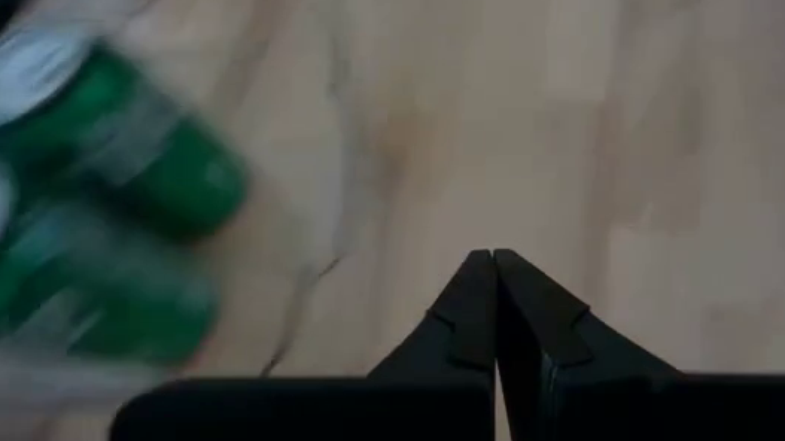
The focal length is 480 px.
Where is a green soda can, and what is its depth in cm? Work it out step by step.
Pixel: (78, 289)
Edge pixels: (75, 354), (92, 206)
Size in pixels = √((92 - 75)² + (354 - 206)²) = 149 px
True size ≈ 6.3 cm
Depth = focal length × true size / size in pixels = 480 × 6.3 / 149 = 20.3 cm
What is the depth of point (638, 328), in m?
0.228
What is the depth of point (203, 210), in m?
0.275
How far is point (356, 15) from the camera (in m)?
0.352
